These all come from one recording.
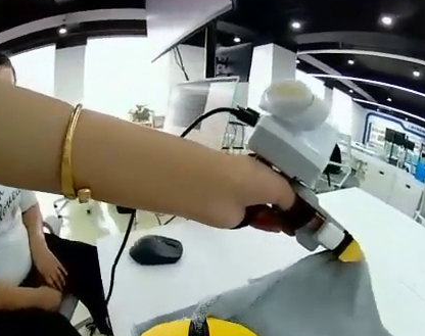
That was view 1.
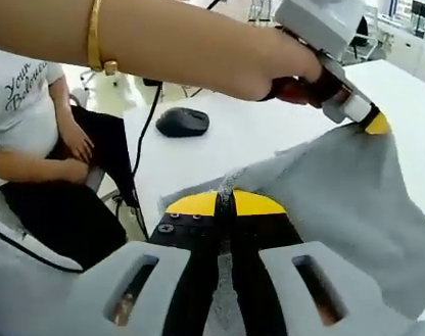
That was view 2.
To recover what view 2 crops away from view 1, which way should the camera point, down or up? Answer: up
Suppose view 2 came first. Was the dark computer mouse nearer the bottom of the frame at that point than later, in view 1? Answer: no
